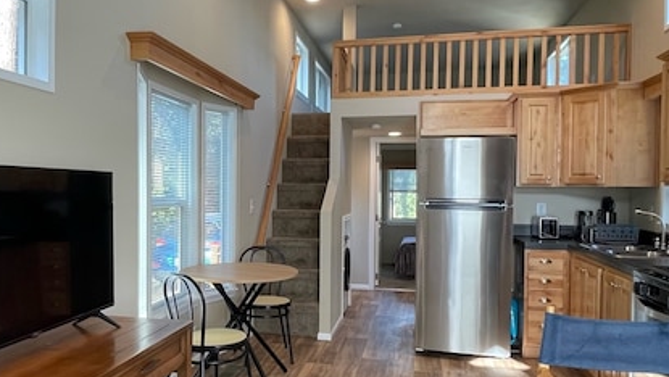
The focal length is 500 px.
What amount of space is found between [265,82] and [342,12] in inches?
77.4

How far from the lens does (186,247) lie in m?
3.87

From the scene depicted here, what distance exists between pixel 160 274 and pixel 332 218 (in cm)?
177

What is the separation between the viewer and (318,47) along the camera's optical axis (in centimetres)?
851

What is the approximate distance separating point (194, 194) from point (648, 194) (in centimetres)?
376

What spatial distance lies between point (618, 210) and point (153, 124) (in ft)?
13.7

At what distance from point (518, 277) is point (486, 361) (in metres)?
0.80

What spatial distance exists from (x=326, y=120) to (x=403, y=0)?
5.67 ft

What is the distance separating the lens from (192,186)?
3.92 metres

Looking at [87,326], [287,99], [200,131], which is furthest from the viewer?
[287,99]

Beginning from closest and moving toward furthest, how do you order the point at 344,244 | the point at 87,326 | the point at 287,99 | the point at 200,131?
the point at 87,326, the point at 200,131, the point at 344,244, the point at 287,99

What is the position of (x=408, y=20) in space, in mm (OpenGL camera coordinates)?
(993, 2307, -7079)

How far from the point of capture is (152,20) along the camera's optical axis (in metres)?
3.00

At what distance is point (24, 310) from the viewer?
1.64 meters

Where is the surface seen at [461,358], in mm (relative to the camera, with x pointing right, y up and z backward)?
(1060, -1438, -4355)

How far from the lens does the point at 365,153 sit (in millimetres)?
7049

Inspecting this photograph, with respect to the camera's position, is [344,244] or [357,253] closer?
[344,244]

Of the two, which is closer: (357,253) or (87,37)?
(87,37)

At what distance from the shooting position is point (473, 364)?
419 centimetres

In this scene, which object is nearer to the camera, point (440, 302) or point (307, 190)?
point (440, 302)

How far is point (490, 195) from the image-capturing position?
4.32m

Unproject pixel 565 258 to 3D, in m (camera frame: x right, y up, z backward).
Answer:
(1.85, -0.57, -4.28)

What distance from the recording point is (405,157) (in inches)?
381
